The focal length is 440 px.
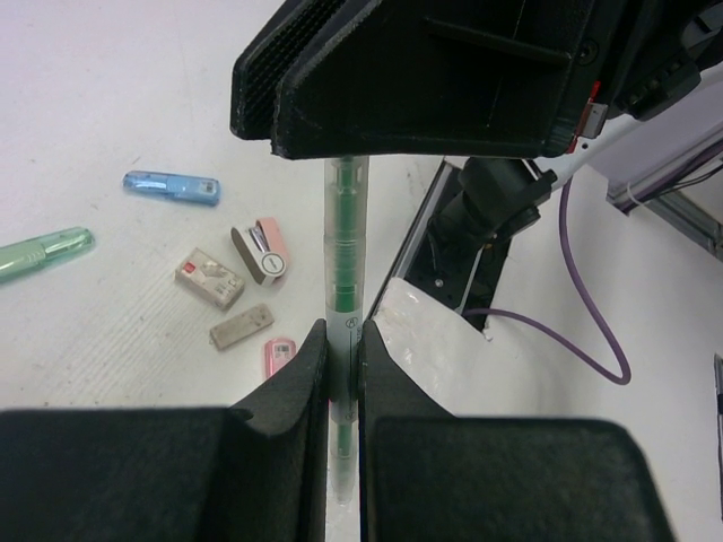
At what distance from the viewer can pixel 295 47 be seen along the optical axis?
7.6 cm

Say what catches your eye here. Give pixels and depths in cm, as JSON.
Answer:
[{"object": "green pen", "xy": [343, 243], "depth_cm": 10.8}, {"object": "green marker", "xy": [43, 253], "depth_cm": 34.7}, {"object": "pink stapler", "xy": [262, 248], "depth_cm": 41.2}, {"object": "grey eraser", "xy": [241, 329], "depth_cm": 38.9}, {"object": "tan eraser", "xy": [209, 278], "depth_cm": 39.0}, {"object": "blue marker", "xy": [172, 188], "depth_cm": 41.3}]

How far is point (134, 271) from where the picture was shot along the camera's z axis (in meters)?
0.38

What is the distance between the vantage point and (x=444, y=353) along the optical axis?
1.531 feet

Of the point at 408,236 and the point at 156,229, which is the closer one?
the point at 156,229

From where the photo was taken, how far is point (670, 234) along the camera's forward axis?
75.5 centimetres

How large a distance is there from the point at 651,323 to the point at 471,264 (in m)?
0.32

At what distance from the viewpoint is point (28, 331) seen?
332 millimetres

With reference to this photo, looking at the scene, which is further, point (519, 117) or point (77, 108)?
point (77, 108)

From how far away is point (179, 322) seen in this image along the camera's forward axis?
379 mm

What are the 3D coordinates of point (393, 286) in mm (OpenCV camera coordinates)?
(27, 13, 474)

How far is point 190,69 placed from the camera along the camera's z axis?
49.2cm

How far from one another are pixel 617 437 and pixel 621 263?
0.73 metres

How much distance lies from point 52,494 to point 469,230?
46.9 cm

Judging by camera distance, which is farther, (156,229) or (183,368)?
(156,229)

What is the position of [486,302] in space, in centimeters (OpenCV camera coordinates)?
(14.0, 3.3, 52.5)

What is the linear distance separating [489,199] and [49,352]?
395 mm

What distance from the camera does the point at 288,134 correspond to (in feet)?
0.23
